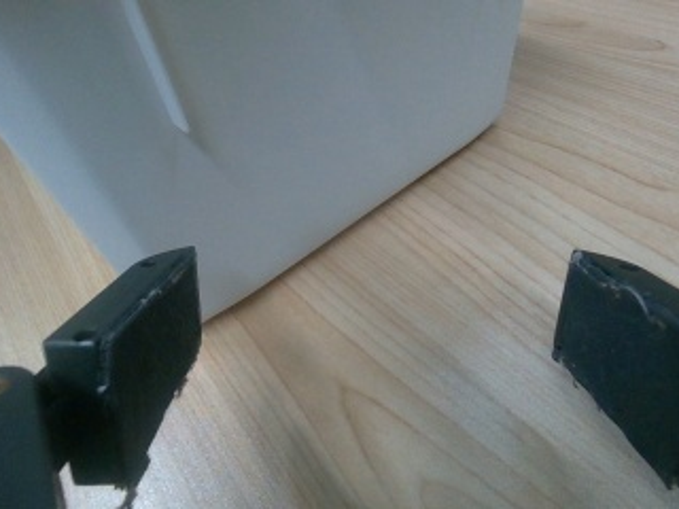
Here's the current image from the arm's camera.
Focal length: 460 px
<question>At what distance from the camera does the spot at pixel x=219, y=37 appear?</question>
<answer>9.6 cm</answer>
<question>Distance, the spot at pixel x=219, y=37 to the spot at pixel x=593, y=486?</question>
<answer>12.8 cm</answer>
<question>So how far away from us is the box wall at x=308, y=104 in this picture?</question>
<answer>12.0 cm</answer>
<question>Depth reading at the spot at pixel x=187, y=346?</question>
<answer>8.8 cm</answer>
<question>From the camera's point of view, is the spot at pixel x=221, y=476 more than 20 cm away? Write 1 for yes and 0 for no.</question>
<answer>0</answer>
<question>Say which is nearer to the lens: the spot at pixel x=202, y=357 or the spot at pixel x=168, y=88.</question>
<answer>the spot at pixel x=168, y=88</answer>
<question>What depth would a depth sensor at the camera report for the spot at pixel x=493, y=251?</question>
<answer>15.1 cm</answer>
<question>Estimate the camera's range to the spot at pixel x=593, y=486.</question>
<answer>10.4 cm</answer>
